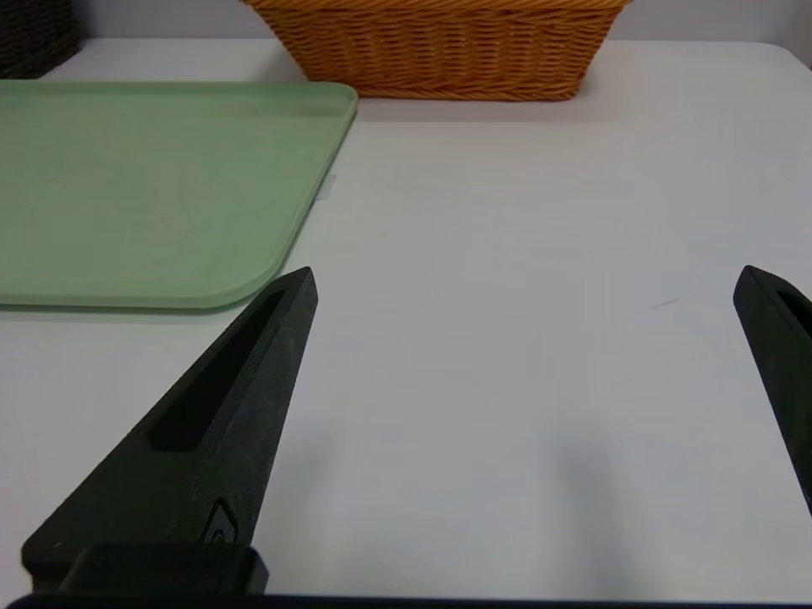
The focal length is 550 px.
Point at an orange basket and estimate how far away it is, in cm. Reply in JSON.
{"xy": [428, 49], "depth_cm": 41.3}
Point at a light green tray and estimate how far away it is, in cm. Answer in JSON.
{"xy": [123, 191], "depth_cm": 34.0}
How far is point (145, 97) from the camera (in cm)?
45.0
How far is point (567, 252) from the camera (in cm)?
29.4
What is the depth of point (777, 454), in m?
0.201
